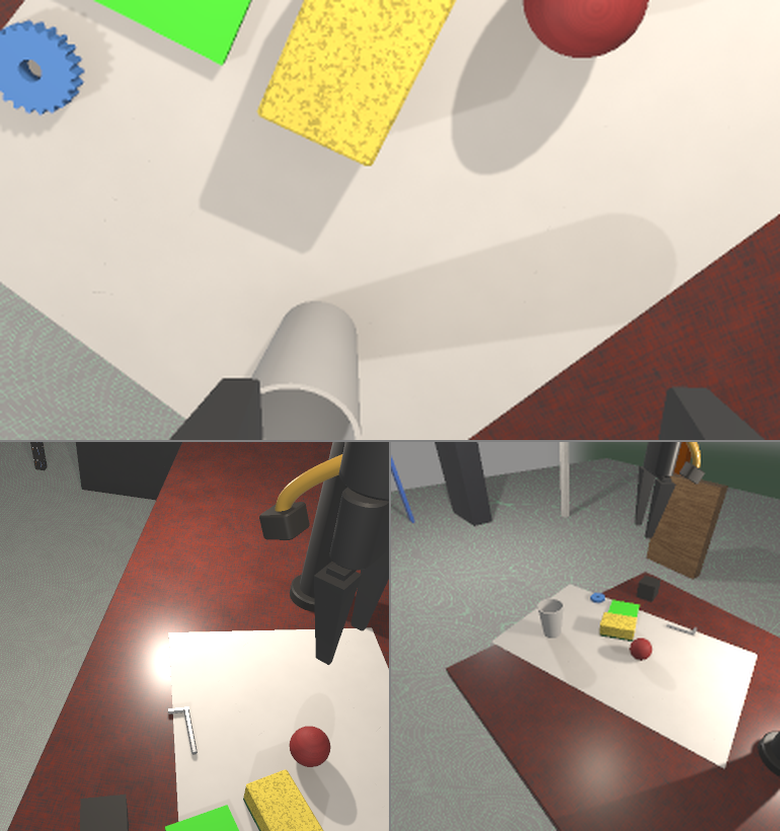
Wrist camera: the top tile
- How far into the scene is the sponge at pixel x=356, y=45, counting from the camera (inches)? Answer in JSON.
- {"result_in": 14.0}
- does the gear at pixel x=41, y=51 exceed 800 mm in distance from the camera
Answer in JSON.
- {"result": false}
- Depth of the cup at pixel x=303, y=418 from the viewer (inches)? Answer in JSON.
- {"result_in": 17.5}
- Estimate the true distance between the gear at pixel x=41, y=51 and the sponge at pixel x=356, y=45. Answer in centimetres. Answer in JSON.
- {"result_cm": 16.7}
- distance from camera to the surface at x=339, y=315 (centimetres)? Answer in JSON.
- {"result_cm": 45.7}
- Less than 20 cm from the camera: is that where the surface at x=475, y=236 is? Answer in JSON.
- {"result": false}
